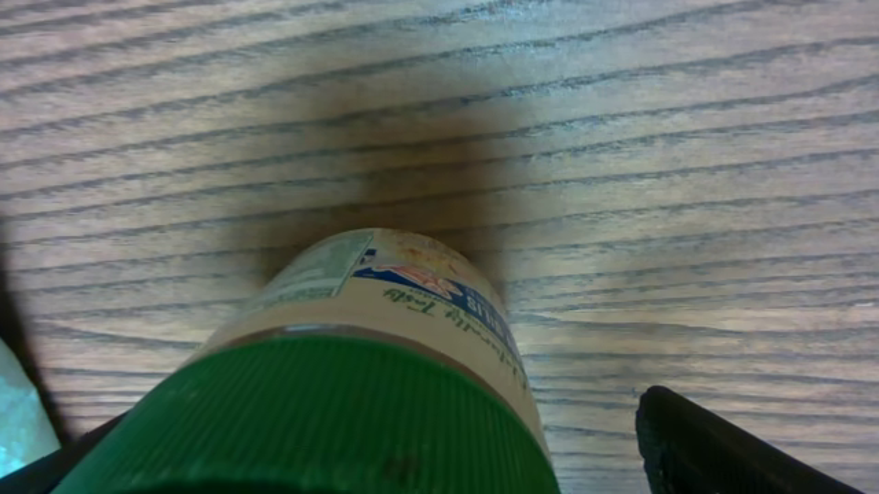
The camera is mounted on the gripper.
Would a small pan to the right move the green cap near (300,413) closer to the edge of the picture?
yes
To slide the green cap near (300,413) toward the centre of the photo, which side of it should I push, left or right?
left
